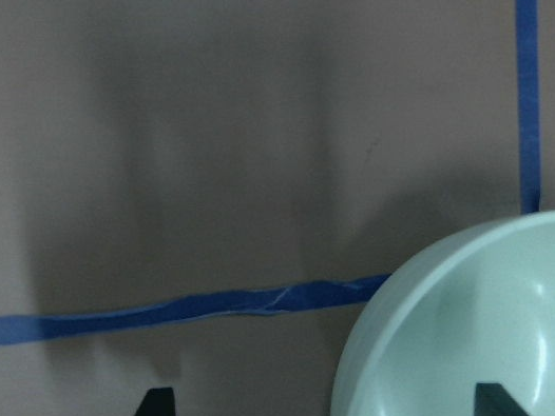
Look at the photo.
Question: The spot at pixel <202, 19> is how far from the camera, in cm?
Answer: 15.3 centimetres.

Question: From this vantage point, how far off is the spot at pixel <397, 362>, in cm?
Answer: 17.6 centimetres.

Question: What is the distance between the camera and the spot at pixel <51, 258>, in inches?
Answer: 5.9 inches.

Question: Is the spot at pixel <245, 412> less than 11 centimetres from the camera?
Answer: No.

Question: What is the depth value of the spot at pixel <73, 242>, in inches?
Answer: 6.0 inches.

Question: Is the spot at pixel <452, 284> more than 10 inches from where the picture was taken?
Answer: No.

